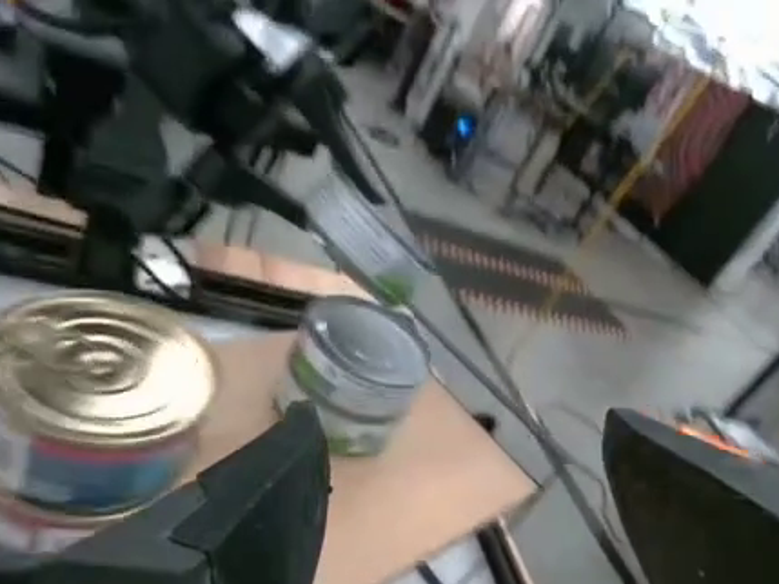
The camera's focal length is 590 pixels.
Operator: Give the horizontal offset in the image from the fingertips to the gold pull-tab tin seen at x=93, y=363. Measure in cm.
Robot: left: 13.8 centimetres
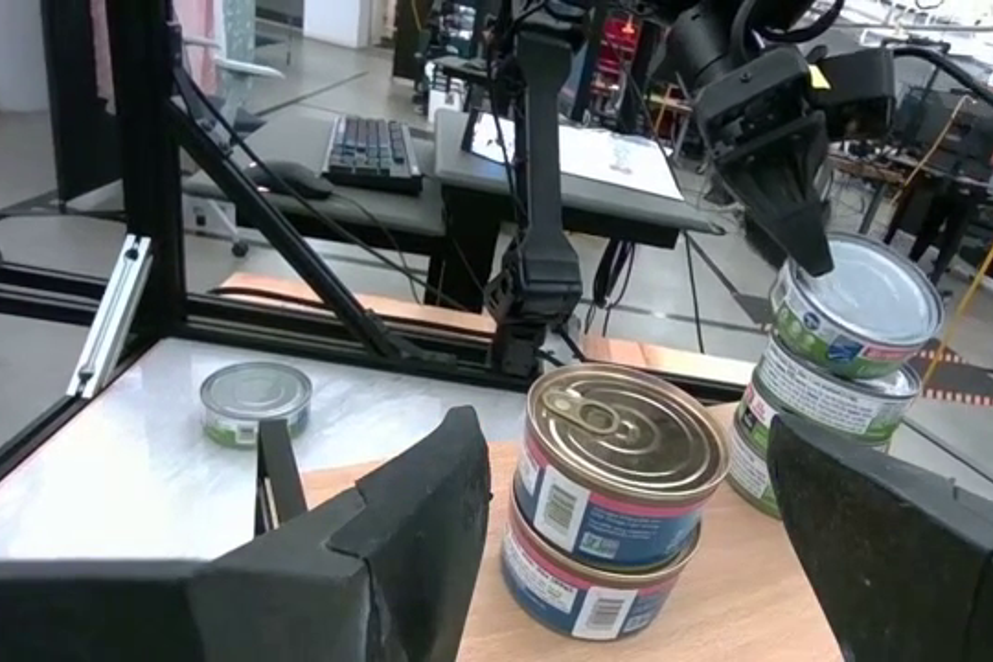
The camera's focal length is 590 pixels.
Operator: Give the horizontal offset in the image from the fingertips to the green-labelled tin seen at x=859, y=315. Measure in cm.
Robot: right: 13.2 centimetres
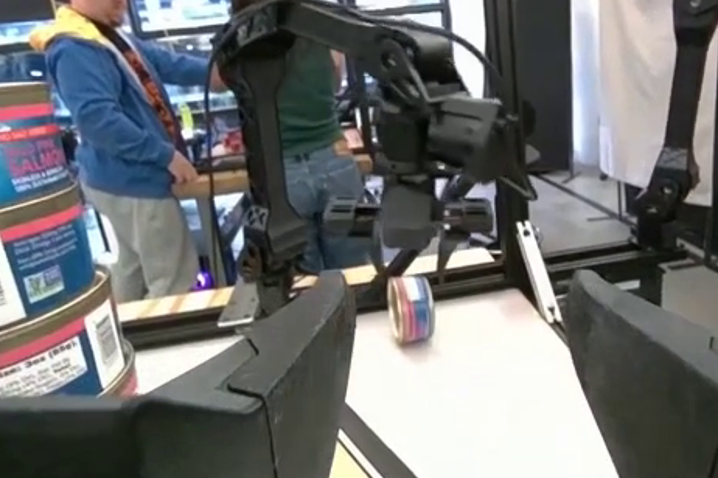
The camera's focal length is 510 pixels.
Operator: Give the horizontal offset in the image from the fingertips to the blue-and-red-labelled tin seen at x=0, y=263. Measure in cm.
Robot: left: 15.3 centimetres
